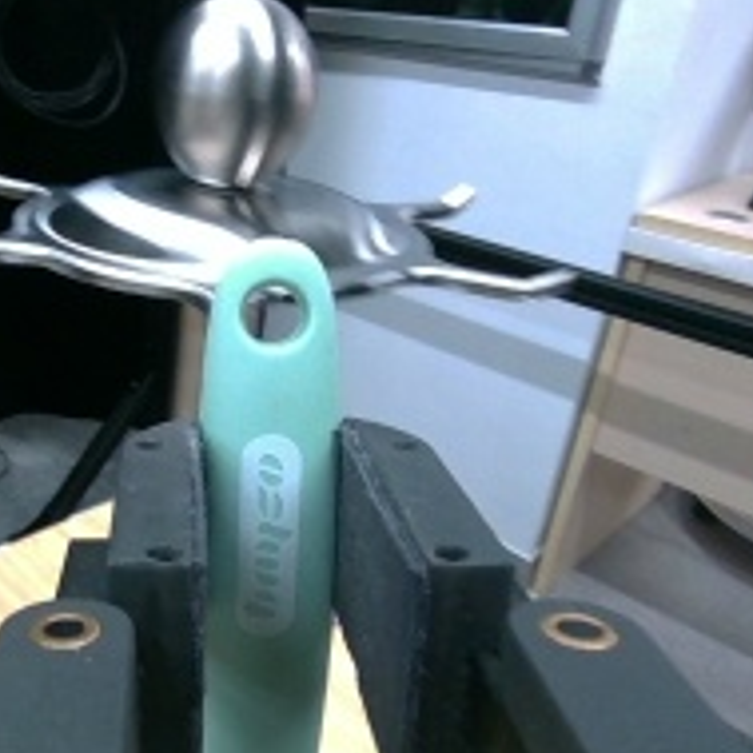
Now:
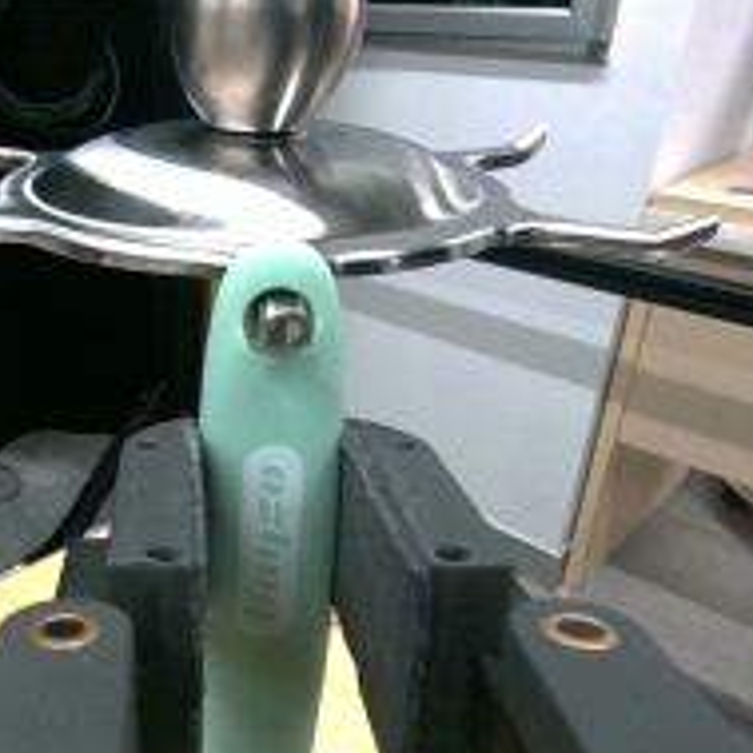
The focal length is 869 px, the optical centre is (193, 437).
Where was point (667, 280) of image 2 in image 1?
[642, 299]
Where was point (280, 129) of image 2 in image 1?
[246, 185]
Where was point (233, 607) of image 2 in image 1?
moved
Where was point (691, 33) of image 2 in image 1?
[682, 60]
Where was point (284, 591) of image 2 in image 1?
moved
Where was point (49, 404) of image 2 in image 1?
[41, 388]
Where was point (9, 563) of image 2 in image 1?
out of view
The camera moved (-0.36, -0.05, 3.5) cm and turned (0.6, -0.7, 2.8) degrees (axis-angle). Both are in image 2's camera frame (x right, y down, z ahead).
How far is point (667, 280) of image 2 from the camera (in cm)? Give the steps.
Same point in image 1: (642, 299)
Lens distortion: small
Corrected for the turn = (642, 299) rotated by (-0.6, 0.7, -2.8) degrees = (648, 285)
Shift in x = 648 − 667 = -19 px
Pixels from centre = 648 − 193 = 455 px
Depth = (focal length × move right − pixels from centre × move ahead) ÷ shift = (869 × (-0.36) − 455 × 3.5) ÷ (-19) = (-312.84 − 1592.5) ÷ (-19) = -1905.34 ÷ (-19) = 100.3 cm
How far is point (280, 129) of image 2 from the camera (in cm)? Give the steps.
Same point in image 1: (246, 185)
Lens distortion: small
Corrected for the turn = (246, 185) rotated by (-0.6, 0.7, -2.8) degrees = (244, 192)
Shift in y = 192 − 129 = 63 px
Pixels from centre = 192 − 437 = -245 px
Depth = (focal length × move down − pixels from centre × move ahead) ÷ shift = (869 × (-0.05) − (-245) × 3.5) ÷ 63 = (-43.45 − (-857.5)) ÷ 63 = 814.05 ÷ 63 = 12.9 cm
